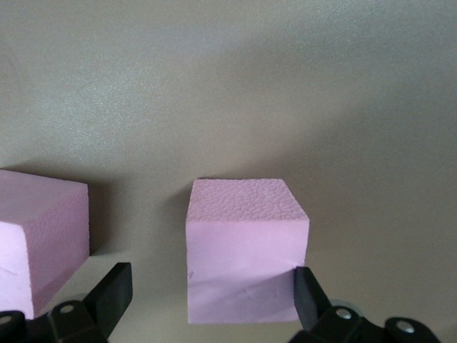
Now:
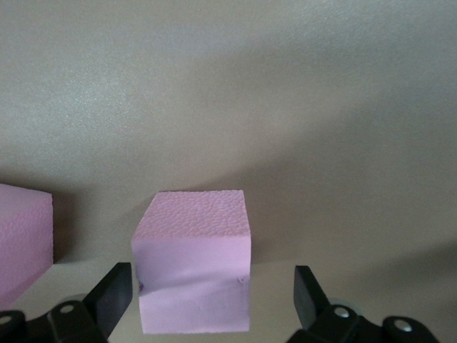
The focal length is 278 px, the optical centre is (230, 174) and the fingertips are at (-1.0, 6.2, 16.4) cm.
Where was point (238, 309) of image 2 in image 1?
[289, 298]
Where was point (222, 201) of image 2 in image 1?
[266, 189]
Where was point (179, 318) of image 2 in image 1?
[227, 307]
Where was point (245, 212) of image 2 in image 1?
[293, 198]
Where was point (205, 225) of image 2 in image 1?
[258, 210]
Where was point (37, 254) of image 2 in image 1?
[74, 246]
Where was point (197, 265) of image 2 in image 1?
[252, 249]
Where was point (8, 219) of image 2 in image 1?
[47, 211]
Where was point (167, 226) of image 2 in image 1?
[219, 210]
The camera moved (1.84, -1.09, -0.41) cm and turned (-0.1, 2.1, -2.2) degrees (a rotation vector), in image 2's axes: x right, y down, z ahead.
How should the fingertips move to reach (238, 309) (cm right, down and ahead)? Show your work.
Match in image 1: (289, 298)
Lens distortion: small
With the camera's turn undone = (289, 298) rotated by (0.1, -2.1, 2.2) degrees = (274, 299)
Disparity in x = 274 - 238 = 36 px
Pixels from centre = 274 - 230 = 44 px
Depth = (focal length * move right - pixels from centre * move ahead) / disparity = (278 * 1.84 - 44 * (-0.41)) / 36 = (511.52 - (-18.04)) / 36 = 529.56 / 36 = 14.7 cm
Right of the camera = (x - centre x) * depth / focal length = (238 - 230) * 14.7 / 278 = 0.4 cm
Down from the camera = (y - centre y) * depth / focal length = (309 - 174) * 14.7 / 278 = 7.1 cm
Offset = (right, down, depth) - fingertips = (0.4, 7.1, 14.7) - (-1.0, 6.2, 16.4) = (1.4, 0.9, -1.7) cm
Is that point where the fingertips would close? yes
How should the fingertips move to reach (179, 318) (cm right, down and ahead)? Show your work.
Match in image 1: (227, 307)
Lens distortion: small
With the camera's turn undone = (227, 307) rotated by (0.1, -2.1, 2.2) degrees = (212, 306)
Disparity in x = 212 - 179 = 33 px
Pixels from centre = 212 - 230 = -18 px
Depth = (focal length * move right - pixels from centre * move ahead) / disparity = (278 * 1.84 - (-18) * (-0.41)) / 33 = (511.52 - 7.38) / 33 = 504.14 / 33 = 15.3 cm
Right of the camera = (x - centre x) * depth / focal length = (179 - 230) * 15.3 / 278 = -2.8 cm
Down from the camera = (y - centre y) * depth / focal length = (318 - 174) * 15.3 / 278 = 7.9 cm
Offset = (right, down, depth) - fingertips = (-2.8, 7.9, 15.3) - (-1.0, 6.2, 16.4) = (-1.8, 1.7, -1.1) cm
Is that point where the fingertips would close? maybe
